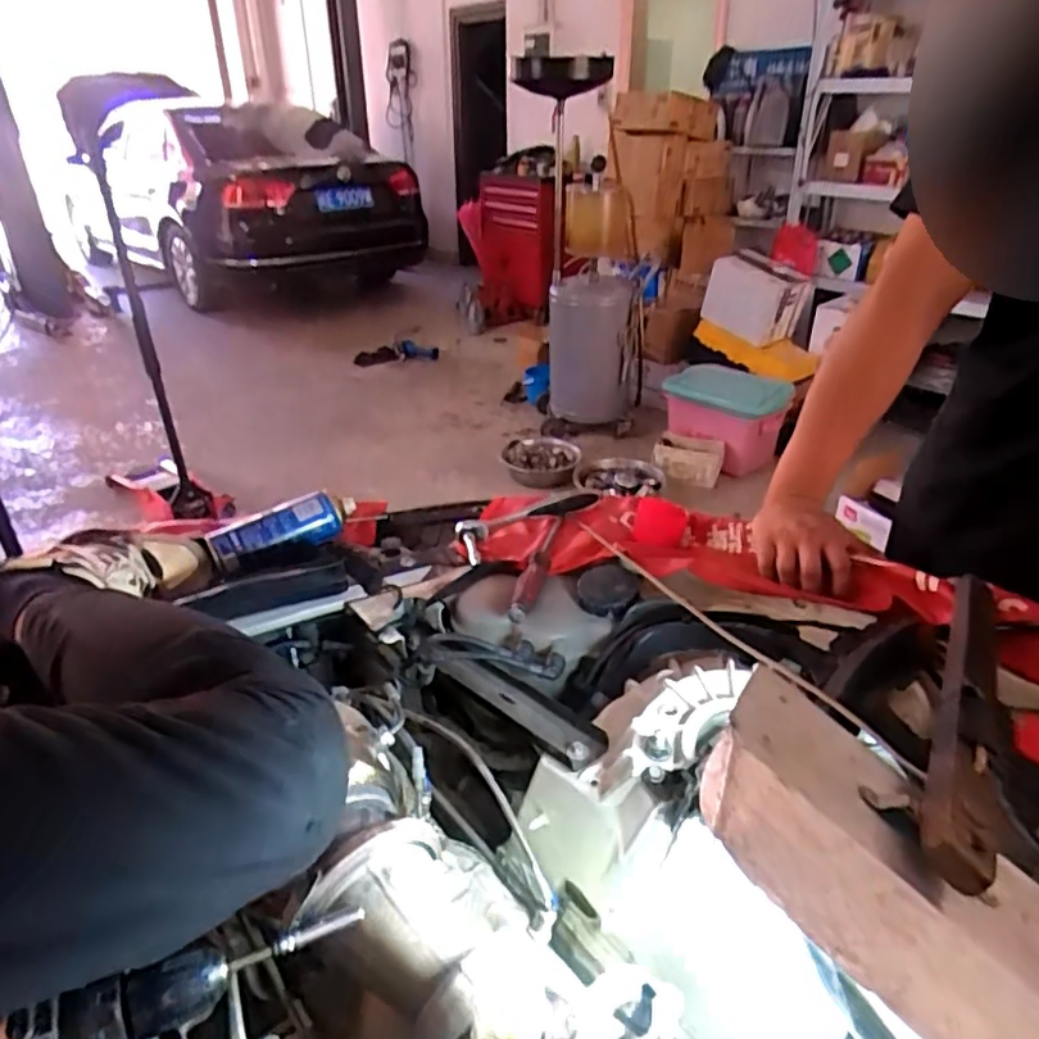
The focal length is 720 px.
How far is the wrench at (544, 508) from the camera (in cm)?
99.4
